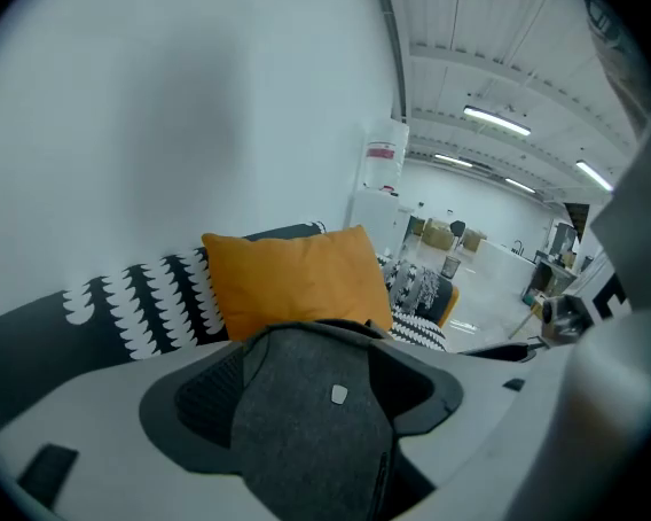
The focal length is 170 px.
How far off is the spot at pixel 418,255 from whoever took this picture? Around 3579mm.
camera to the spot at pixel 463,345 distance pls Around 1625mm.
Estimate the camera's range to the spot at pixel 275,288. Around 317mm.
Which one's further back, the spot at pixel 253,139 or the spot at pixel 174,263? The spot at pixel 253,139.
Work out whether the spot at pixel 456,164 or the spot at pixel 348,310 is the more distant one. The spot at pixel 456,164.
